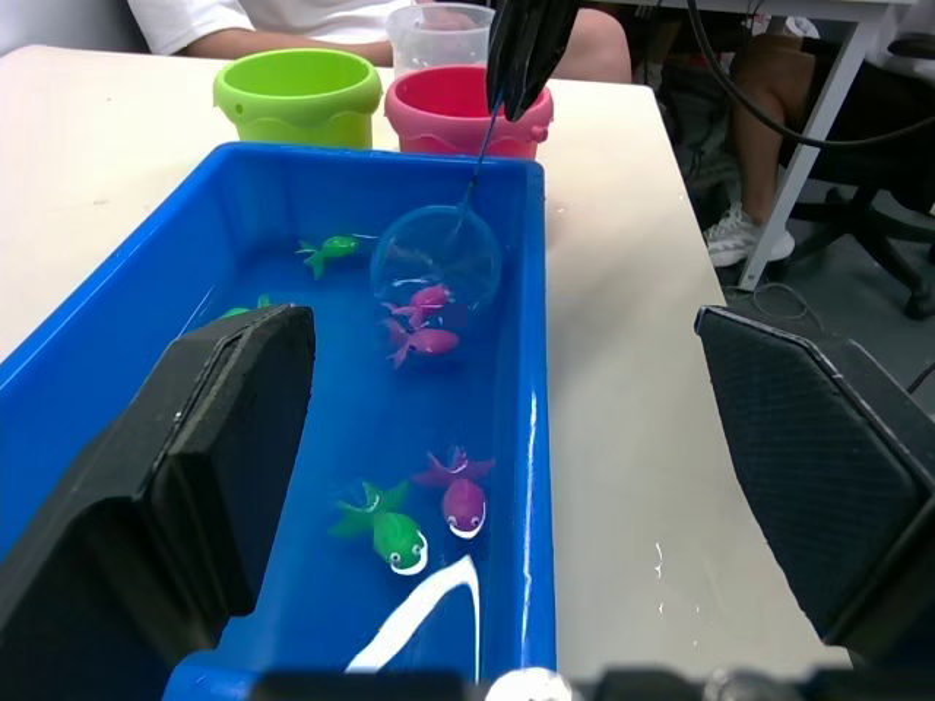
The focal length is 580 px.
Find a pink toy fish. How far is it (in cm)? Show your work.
Pixel: (427, 342)
Edges: (393, 343), (455, 335)
Apparent span = sqrt((455 - 393)^2 + (343 - 335)^2) = 63 px
Physical span ≈ 3.3 cm
Distance = focal length * physical span / apparent span = 580 * 3.3 / 63 = 30.4 cm
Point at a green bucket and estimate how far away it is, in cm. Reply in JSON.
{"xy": [287, 108], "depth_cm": 35.3}
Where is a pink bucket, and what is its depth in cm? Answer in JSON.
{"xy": [433, 94], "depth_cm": 41.5}
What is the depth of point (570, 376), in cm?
30.4
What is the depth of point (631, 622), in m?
0.213
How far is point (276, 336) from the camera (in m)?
0.078
